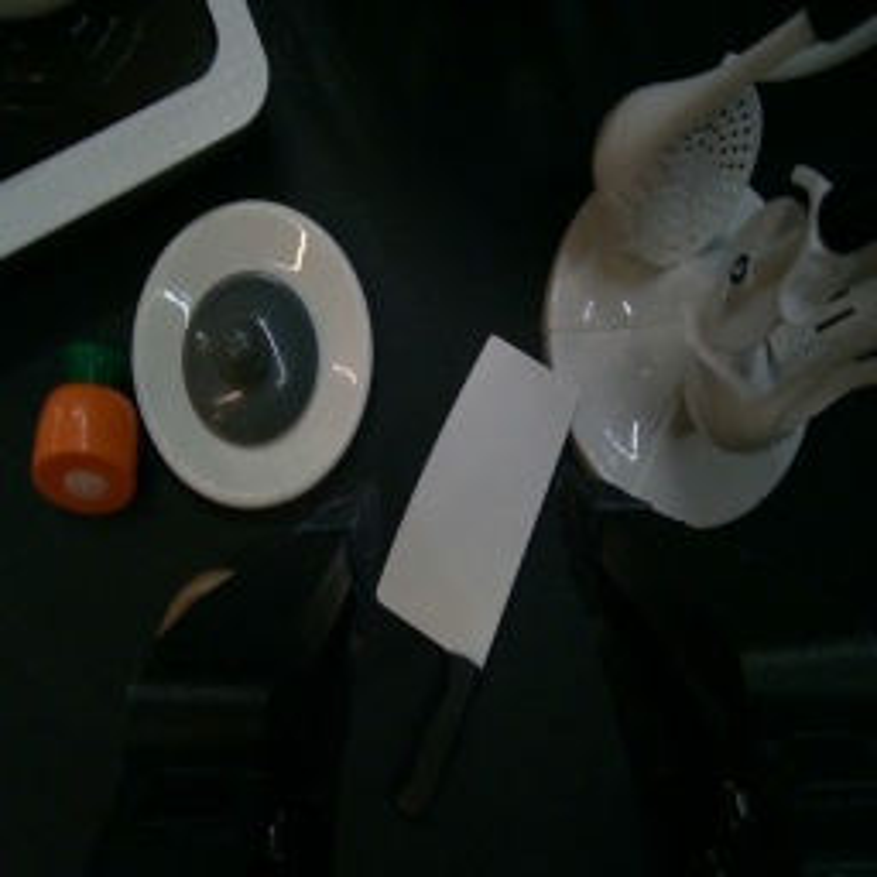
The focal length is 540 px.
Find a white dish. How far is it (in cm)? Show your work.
Pixel: (289, 244)
Endpoints: (135, 354), (371, 354)
Size in pixels = 371 - 135 = 236 px
Physical size ≈ 9.8 cm
Distance from the camera = focal length × physical size / size in pixels = 540 × 9.8 / 236 = 22.4 cm
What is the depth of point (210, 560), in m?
0.23
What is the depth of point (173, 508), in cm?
22.5
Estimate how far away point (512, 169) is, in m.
0.26
